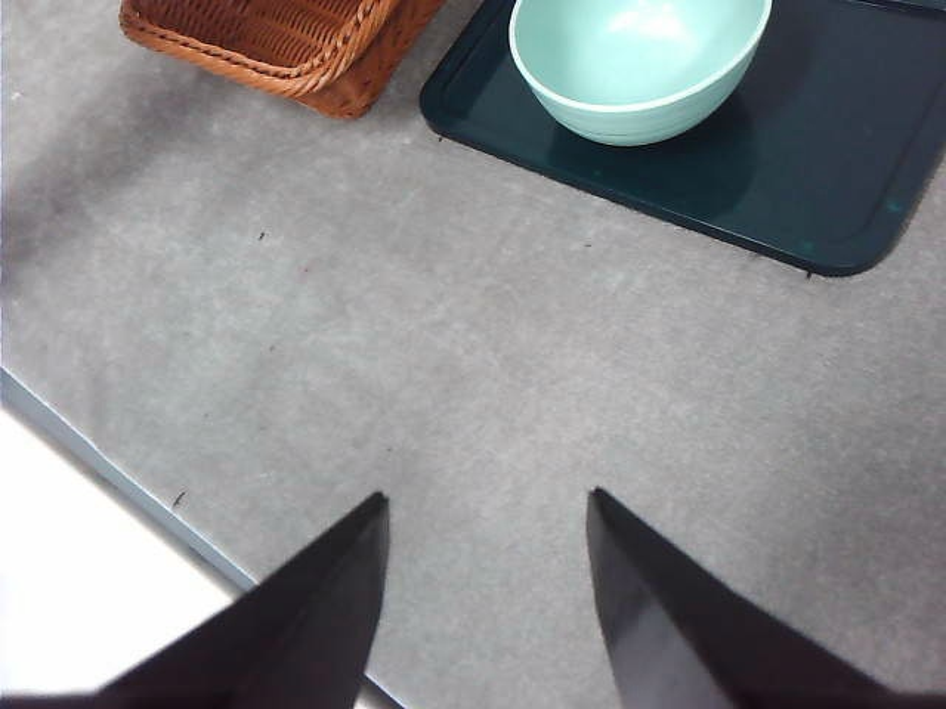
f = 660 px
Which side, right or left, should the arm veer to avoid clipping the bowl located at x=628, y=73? Left.
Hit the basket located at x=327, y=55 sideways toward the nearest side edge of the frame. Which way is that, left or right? Left.
